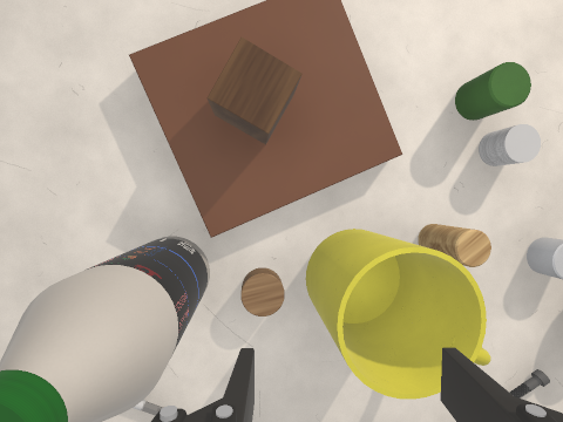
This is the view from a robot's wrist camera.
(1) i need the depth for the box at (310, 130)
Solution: About 25.4 centimeters.
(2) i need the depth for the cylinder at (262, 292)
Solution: About 25.8 centimeters.
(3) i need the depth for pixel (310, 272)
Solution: About 26.7 centimeters.
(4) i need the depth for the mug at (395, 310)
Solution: About 27.5 centimeters.
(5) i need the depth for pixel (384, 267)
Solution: About 28.5 centimeters.
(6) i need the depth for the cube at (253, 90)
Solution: About 20.7 centimeters.
